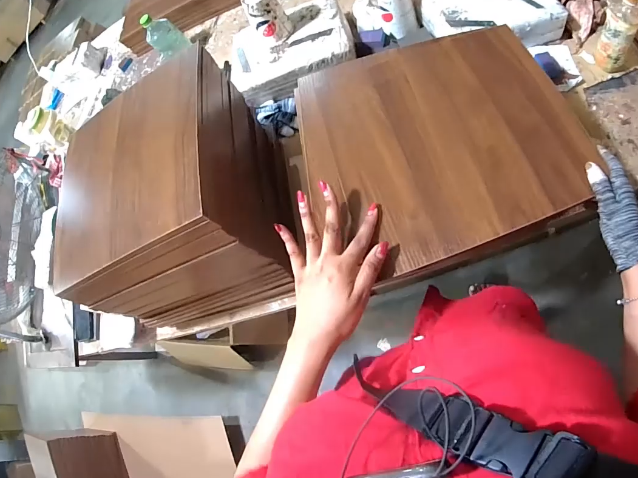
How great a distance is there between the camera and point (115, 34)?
3.856 ft

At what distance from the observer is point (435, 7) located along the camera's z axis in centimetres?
62.5

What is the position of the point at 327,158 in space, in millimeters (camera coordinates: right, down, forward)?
(11, -110, 508)

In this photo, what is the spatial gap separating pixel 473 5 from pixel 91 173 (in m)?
0.777

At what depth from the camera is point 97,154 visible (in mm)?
527

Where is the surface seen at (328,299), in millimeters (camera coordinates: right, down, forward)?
(9, 65, 400)

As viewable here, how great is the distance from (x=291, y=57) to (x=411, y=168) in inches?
16.79

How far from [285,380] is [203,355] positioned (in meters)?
1.247

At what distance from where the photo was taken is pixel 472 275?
135.4 cm

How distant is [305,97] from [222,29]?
0.618 meters

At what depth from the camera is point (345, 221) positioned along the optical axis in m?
0.469

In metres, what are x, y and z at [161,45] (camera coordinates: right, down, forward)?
(-0.467, -0.522, 0.879)

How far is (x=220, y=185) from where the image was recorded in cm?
45.7

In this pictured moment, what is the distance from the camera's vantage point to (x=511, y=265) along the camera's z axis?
1.332 metres

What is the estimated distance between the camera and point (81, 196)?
0.513 meters

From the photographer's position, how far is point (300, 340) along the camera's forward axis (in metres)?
0.403

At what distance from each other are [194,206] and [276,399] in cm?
23.3
